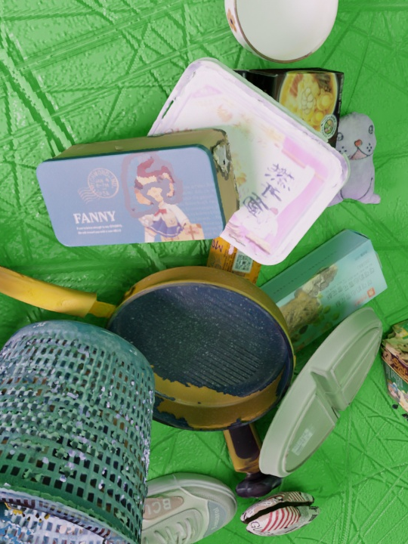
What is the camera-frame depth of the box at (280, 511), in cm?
87.0
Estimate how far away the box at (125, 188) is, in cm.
62.9
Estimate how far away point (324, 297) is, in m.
0.787
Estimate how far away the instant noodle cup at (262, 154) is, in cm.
65.4
